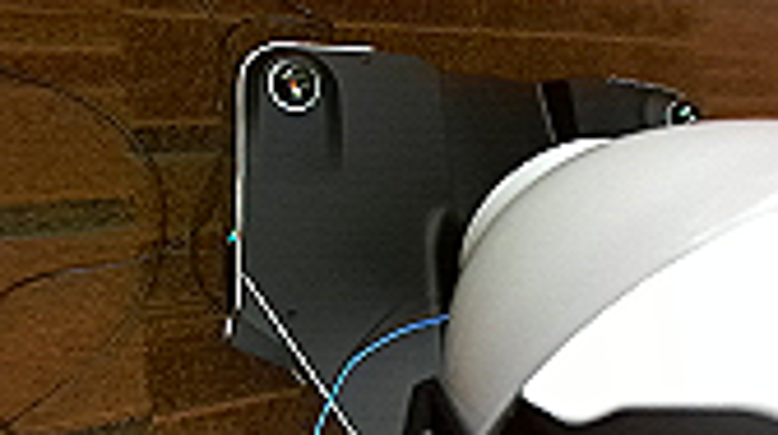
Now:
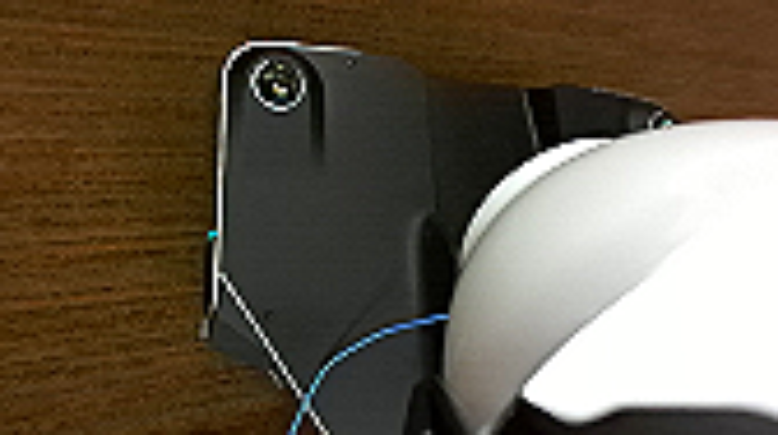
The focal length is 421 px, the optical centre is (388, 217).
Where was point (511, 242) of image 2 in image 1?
moved
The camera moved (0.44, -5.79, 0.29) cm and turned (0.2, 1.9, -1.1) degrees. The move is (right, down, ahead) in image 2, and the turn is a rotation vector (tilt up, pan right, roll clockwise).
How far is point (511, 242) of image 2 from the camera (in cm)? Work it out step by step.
Same point in image 1: it moved, so can't triangulate
Depth by eye ~ 16.0 cm
